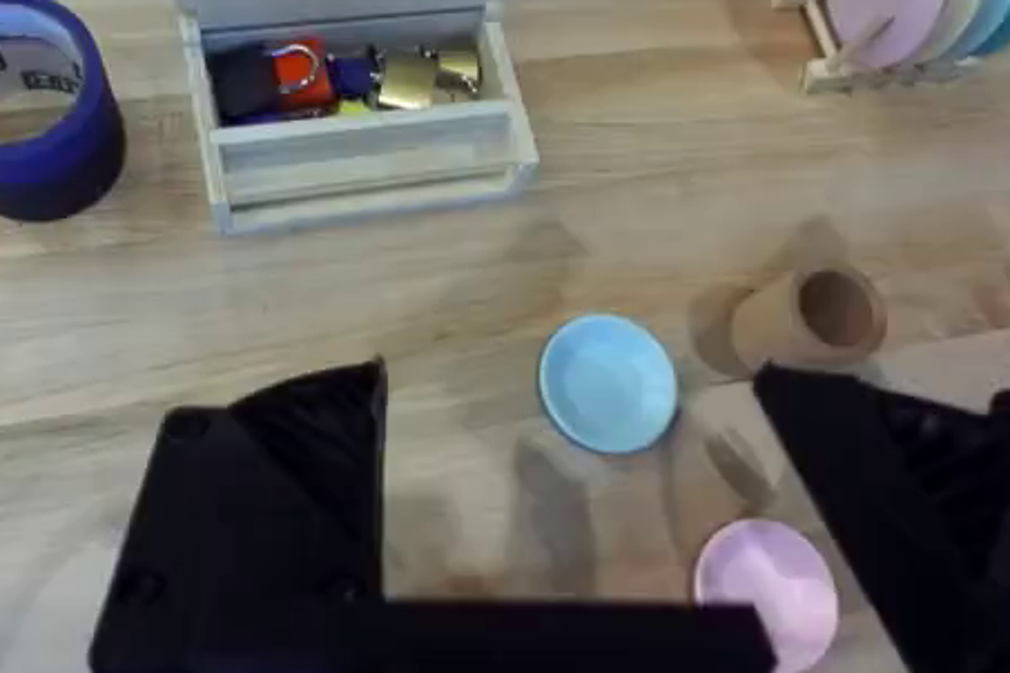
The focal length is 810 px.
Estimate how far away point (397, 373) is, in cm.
45.0
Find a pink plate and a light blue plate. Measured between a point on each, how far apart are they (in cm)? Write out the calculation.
Pink plate: at (761, 569), depth ≈ 43.8 cm
Light blue plate: at (607, 371), depth ≈ 46.3 cm
Offset in the image plane ≈ 13.0 cm
Depth offset = 46.3 - 43.8 = 2.5 cm
Total distance = sqrt(offset in the image plane^2 + depth offset^2) = sqrt(13.0^2 + 2.5^2) = 13.2 cm
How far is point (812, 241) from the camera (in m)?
0.514
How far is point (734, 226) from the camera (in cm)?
50.9
